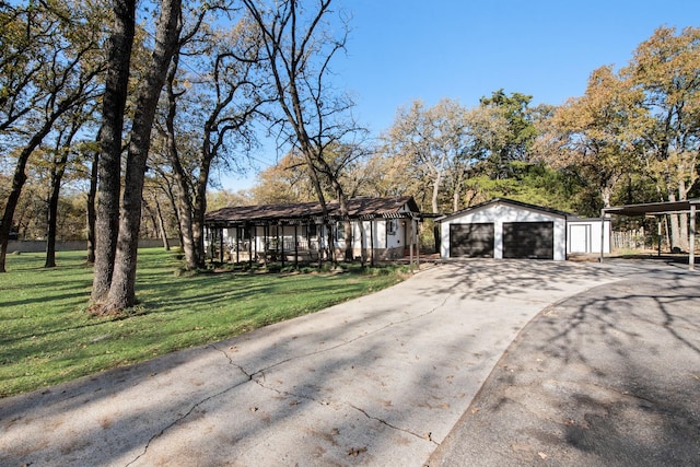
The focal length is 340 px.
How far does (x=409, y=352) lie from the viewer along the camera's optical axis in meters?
4.24

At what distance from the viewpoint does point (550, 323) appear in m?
5.47

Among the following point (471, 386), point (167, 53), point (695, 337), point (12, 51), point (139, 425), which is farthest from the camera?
point (12, 51)

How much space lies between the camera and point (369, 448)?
7.71 feet

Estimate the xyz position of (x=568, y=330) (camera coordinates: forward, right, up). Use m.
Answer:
(5.05, 3.26, -1.45)

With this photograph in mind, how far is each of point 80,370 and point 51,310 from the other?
14.7ft

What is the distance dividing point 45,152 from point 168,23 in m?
12.4

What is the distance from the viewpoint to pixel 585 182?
28.1 metres

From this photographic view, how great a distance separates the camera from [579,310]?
624 centimetres

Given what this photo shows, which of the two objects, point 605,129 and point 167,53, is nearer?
point 167,53

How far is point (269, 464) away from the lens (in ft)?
7.18

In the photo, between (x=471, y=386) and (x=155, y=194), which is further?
(x=155, y=194)

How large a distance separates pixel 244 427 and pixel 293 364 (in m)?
1.29

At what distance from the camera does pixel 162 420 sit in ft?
8.96

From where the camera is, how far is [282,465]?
217cm

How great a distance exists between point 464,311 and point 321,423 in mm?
4503

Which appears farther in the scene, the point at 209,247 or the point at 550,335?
the point at 209,247

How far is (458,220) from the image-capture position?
63.0ft

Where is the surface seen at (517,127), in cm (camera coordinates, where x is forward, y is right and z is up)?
(2975, 1478, 934)

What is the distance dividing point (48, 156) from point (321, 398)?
19305mm

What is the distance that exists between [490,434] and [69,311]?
8022mm

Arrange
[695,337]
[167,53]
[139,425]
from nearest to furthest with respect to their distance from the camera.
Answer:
[139,425] < [695,337] < [167,53]

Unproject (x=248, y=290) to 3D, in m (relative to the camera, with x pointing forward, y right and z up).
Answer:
(9.59, -2.87, -1.61)
